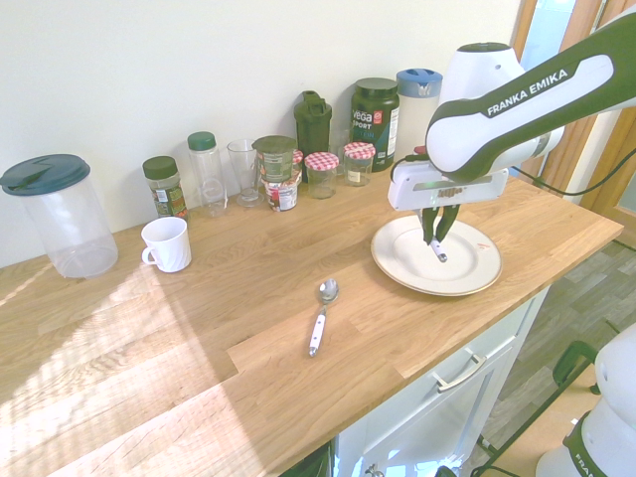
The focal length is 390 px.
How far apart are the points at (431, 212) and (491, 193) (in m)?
0.104
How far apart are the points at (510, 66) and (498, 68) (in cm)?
1.4
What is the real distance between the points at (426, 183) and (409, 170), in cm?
4.1
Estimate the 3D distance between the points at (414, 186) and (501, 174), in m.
0.145
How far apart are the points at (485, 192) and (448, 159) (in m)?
0.234
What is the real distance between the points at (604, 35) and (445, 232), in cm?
42.4
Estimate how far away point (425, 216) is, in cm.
70.7
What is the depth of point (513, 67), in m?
0.494
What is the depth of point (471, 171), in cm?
46.0
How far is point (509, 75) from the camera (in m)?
0.493
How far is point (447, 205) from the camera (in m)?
0.684
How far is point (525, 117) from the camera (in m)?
0.393
